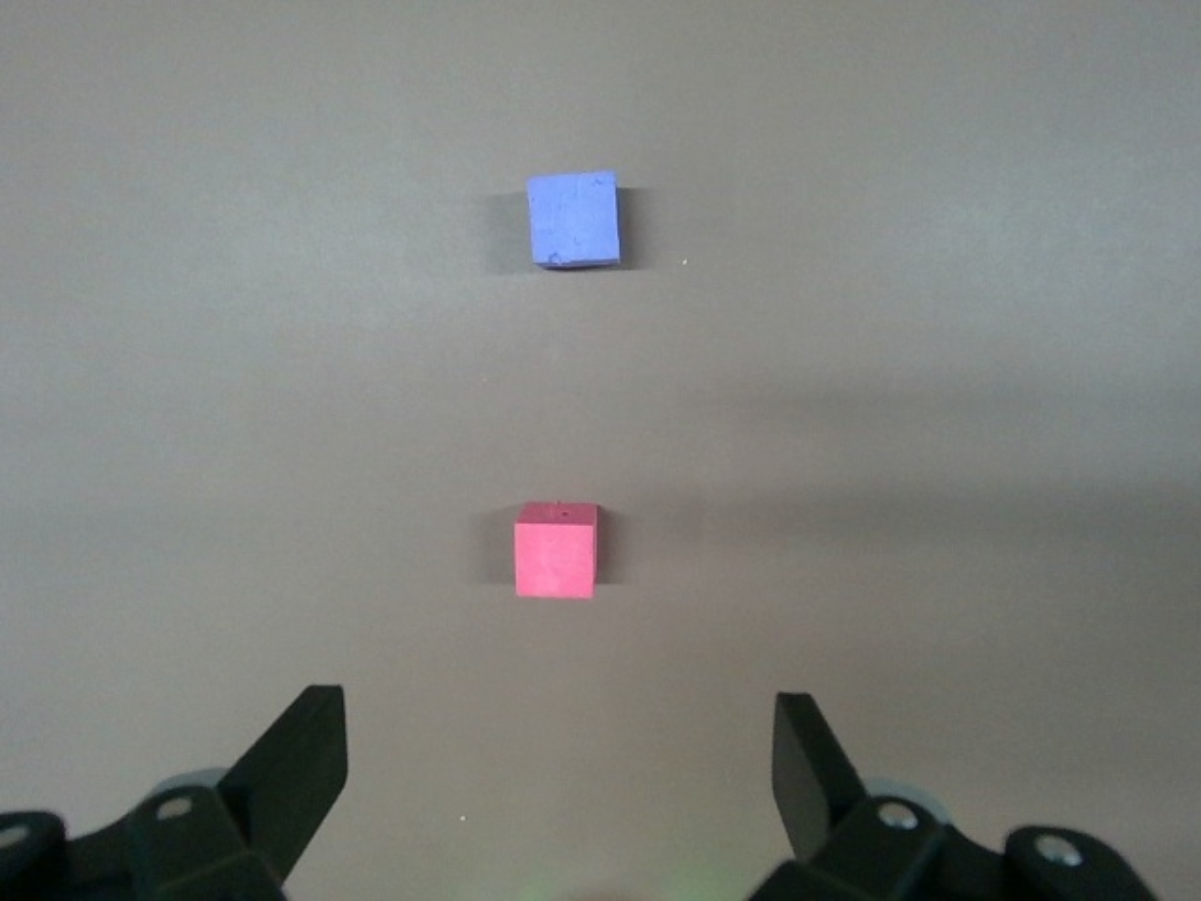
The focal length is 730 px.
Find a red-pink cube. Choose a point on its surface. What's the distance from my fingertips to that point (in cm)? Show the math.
Where the fingertips would meet: at (560, 733), depth ≈ 16.4 cm
Red-pink cube: at (552, 534), depth ≈ 55.1 cm
Forward = object depth - fingertip depth = 55.1 - 16.4 = 38.7 cm
Right of the fingertips ≈ -3.0 cm
Down from the fingertips ≈ -0.5 cm
Distance = √(forward² + right² + down²) = √(38.7² + (-3.0)² + (-0.5)²) = 38.8 cm
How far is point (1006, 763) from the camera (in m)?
0.642
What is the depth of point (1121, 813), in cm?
64.9
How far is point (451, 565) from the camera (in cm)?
62.1
